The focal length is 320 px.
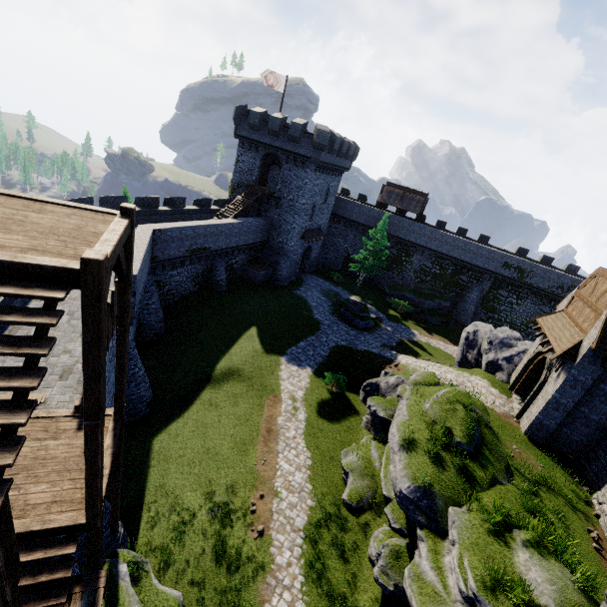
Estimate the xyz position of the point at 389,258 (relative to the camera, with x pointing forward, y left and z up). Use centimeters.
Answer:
(4644, -1264, 667)

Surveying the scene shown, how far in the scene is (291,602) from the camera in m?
11.5

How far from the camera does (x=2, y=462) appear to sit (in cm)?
309

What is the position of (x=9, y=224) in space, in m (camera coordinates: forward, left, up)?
(5.10, 4.65, 1.26)

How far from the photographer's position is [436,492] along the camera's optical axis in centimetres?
1203

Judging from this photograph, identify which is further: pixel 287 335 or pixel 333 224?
pixel 333 224

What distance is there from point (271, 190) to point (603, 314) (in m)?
30.5

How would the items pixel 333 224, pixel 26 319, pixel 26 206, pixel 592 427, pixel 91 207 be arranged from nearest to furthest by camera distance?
1. pixel 26 319
2. pixel 26 206
3. pixel 91 207
4. pixel 592 427
5. pixel 333 224

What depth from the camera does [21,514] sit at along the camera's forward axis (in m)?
6.64

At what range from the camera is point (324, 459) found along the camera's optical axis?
17335 millimetres

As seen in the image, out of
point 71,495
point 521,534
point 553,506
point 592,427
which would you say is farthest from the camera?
point 592,427

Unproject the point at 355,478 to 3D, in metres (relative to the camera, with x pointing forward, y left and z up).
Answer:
(16.15, -2.66, -8.84)

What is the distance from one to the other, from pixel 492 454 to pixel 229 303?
23.8 metres

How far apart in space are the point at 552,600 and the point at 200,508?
42.8ft

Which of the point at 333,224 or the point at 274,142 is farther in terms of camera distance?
the point at 333,224

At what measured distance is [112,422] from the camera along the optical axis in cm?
897

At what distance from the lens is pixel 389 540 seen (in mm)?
12409

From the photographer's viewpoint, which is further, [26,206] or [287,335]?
[287,335]

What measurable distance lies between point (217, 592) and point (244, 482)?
442 cm

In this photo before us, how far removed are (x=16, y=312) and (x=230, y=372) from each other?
65.2ft

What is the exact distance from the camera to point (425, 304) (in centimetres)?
4050

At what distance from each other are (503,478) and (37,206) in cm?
1791

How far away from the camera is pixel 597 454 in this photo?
15638 millimetres
